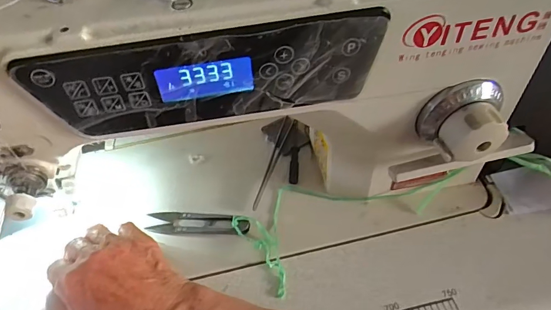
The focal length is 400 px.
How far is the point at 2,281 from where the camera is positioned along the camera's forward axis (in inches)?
13.89

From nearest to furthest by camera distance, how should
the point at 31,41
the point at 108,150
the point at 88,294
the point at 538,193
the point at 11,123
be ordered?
the point at 31,41 → the point at 11,123 → the point at 88,294 → the point at 538,193 → the point at 108,150

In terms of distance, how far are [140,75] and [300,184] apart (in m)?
0.209

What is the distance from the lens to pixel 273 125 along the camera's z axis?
442 mm

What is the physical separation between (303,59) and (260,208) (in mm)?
181

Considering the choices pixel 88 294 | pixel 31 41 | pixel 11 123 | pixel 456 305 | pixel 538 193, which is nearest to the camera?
pixel 31 41

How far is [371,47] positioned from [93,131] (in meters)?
0.178

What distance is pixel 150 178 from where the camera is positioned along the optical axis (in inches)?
16.31

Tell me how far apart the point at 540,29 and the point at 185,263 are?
0.316 metres

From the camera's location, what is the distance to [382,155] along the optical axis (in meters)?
0.332

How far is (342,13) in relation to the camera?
225 millimetres

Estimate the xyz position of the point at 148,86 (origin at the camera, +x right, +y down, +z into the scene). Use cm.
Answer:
(-7.5, -4.0, 23.7)

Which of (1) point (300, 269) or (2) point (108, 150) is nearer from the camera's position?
(1) point (300, 269)

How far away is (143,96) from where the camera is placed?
0.241 m

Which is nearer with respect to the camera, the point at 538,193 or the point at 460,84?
the point at 460,84

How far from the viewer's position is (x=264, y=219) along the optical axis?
0.373 meters

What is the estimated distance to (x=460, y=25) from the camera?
0.810 feet

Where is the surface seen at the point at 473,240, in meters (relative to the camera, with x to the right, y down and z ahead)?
(0.168, 0.073, 0.342)

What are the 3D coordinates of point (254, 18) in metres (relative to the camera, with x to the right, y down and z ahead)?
(-0.012, -0.075, 0.221)

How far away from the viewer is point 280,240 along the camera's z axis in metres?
0.358

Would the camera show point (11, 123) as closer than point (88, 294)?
Yes

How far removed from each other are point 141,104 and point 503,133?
0.244 metres

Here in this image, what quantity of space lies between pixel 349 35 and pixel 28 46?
0.174m
